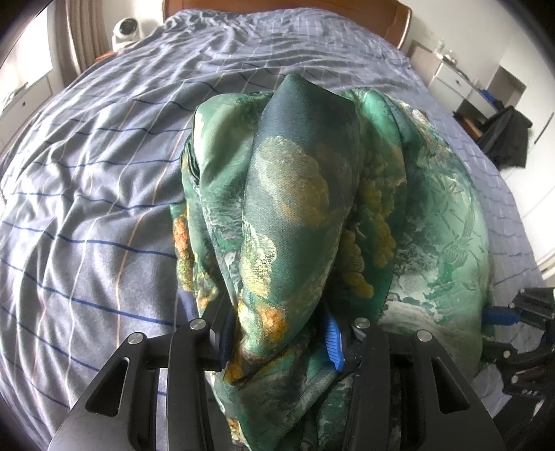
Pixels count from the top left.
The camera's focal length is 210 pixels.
Tell me the distance between the camera and the point at <304, 170>. I need it in centimeters. Just the number. 6.5
Say the depth of the point at <406, 101>. I need it in centimeters. Just the number. 44.3
Which is farther from the spot the photo was taken from, the point at <175, 260> or the point at <246, 367>? point at <175, 260>
